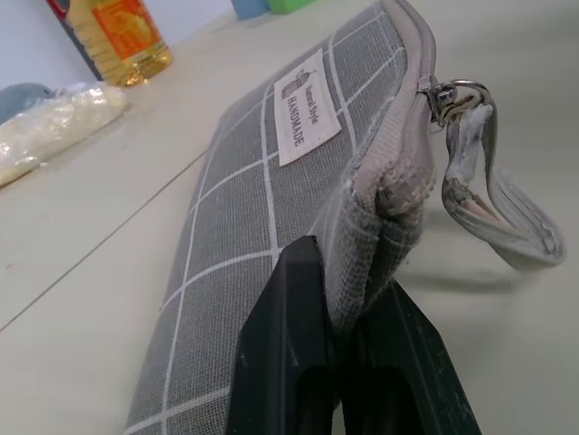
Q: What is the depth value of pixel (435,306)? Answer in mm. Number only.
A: 110
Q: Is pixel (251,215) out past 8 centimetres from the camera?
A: yes
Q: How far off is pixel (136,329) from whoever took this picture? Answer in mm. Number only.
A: 147
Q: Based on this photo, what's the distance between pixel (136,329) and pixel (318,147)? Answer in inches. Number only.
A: 3.7
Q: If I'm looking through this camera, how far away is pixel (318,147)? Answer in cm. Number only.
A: 12.6
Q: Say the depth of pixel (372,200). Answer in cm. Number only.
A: 6.0
